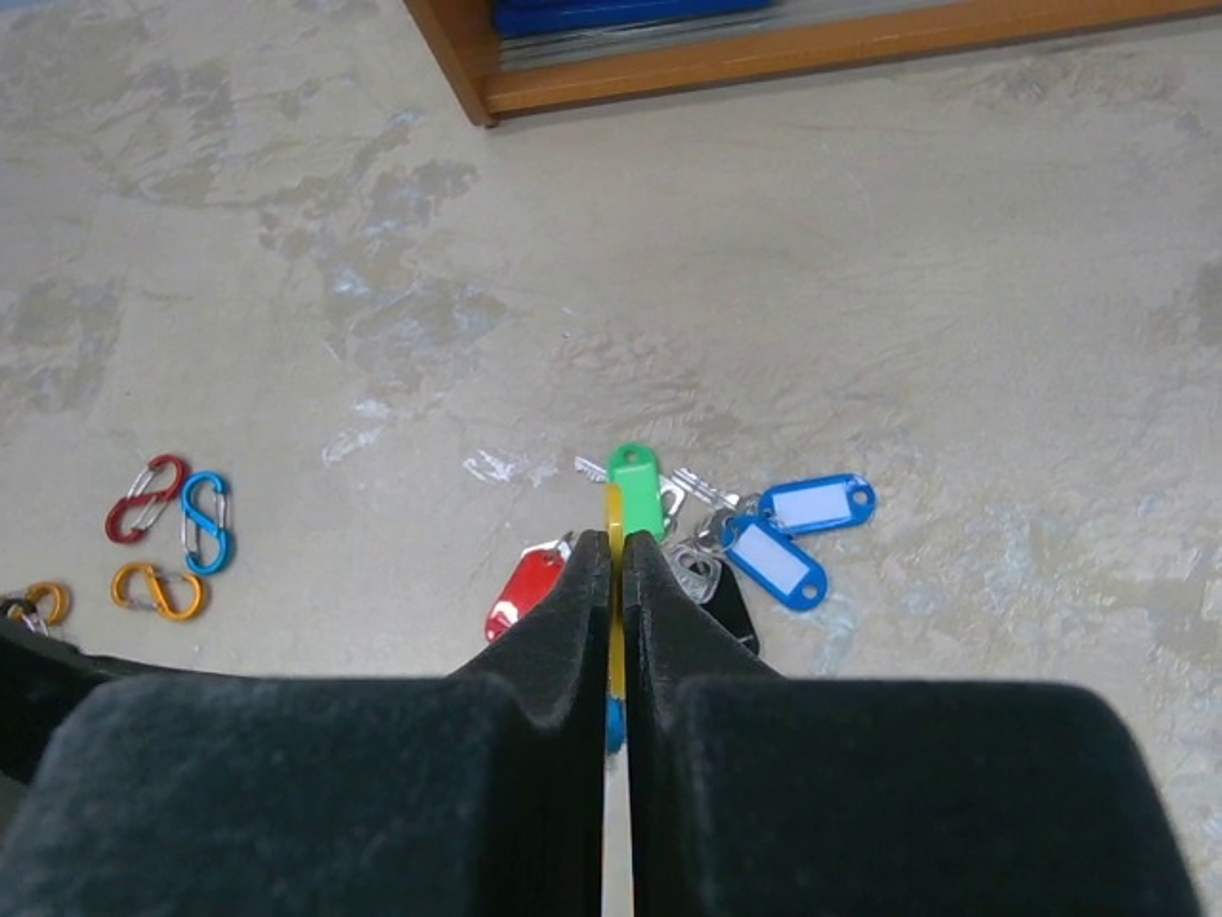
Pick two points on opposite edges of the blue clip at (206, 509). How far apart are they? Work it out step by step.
True size ≈ 5.1 cm
Edges: (206, 472), (206, 574)
Size in the image = 574 - 472 = 102 px
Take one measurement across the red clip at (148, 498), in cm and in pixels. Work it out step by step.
True size ≈ 5.3 cm
Edges: (114, 541), (180, 459)
Size in the image = √((180 - 114)² + (541 - 459)²) = 105 px
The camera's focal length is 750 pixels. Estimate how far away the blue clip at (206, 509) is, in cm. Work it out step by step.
Depth = focal length · true size / size in the image = 750 · 5.1 / 102 = 37.5 cm
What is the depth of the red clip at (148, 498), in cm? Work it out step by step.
Depth = focal length · true size / size in the image = 750 · 5.3 / 105 = 37.9 cm
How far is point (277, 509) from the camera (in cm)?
36.2
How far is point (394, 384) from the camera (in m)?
0.37
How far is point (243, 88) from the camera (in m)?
0.44
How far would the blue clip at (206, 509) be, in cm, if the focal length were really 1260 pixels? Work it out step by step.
Depth = focal length · true size / size in the image = 1260 · 5.1 / 102 = 63.0 cm
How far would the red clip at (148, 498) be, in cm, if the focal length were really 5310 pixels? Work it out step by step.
Depth = focal length · true size / size in the image = 5310 · 5.3 / 105 = 268.0 cm
